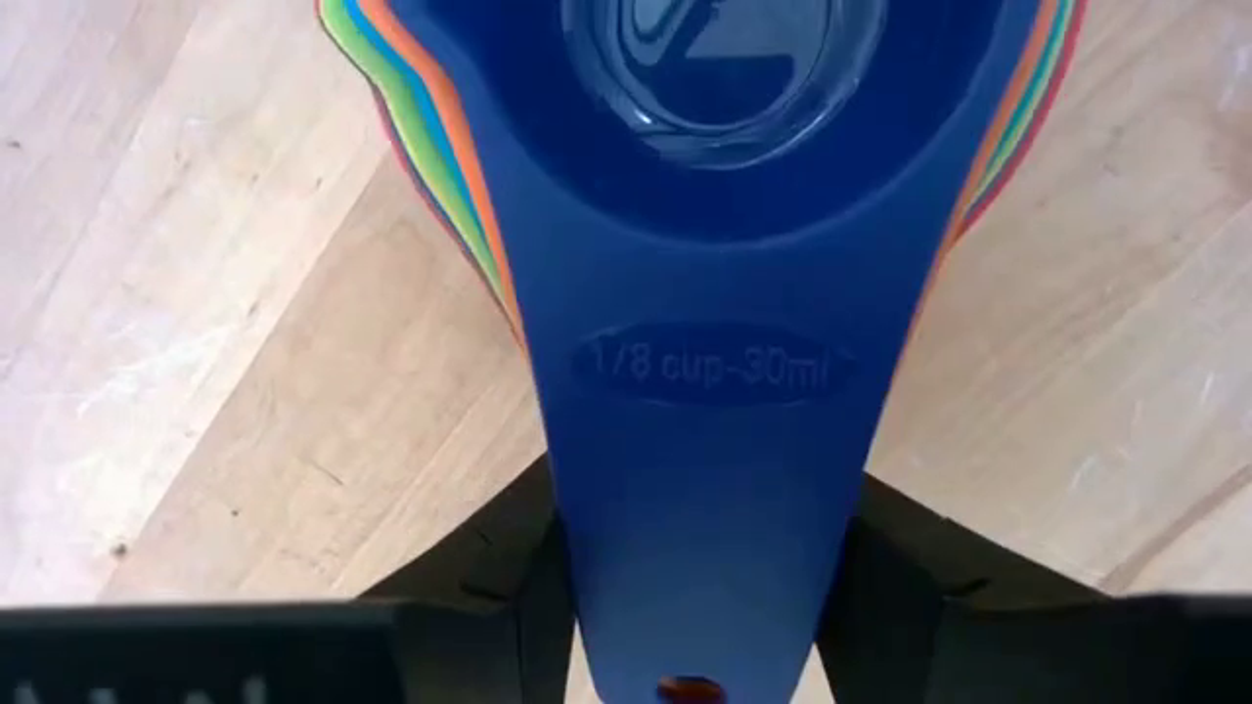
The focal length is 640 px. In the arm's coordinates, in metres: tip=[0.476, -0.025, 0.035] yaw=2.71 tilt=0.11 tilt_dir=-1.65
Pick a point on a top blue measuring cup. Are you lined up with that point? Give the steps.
Top blue measuring cup: pixel (715, 372)
Where the gripper would land: (690, 468)
Error right in the image ≈ 0.000 m
Error up in the image ≈ 0.029 m
Image right, in the arm's axes = (cos(yaw), sin(yaw)) = (cos(2.71), sin(2.71)) = (-0.908, 0.418)
Image up, in the arm's axes = (-sin(yaw), cos(yaw)) = (-0.418, -0.908)
Move = error right × image right + error up × image up = 0.000 × (-0.908, 0.418) + 0.029 × (-0.418, -0.908) = (-0.012, -0.026) m
Target = tip + move = (0.476, -0.025) + (-0.012, -0.026) = (0.464, -0.051) m
Length of the move = √((-0.012)² + (-0.026)²) = 0.029 m
Lined up (within 0.02 m)? 0.029 ≥ 0.02, so no
